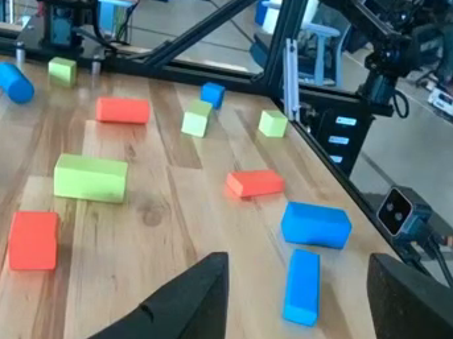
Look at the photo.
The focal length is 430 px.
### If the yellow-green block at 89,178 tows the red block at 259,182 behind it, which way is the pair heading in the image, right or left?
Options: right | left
left

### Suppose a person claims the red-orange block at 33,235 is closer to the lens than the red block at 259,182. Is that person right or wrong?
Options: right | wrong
right

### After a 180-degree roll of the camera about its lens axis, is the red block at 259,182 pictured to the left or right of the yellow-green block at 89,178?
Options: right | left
left

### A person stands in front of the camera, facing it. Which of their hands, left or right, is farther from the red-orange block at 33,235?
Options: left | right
left

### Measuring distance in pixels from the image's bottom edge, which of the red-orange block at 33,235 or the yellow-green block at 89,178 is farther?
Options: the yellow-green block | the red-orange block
the yellow-green block

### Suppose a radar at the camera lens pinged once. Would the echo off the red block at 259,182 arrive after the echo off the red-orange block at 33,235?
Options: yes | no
yes

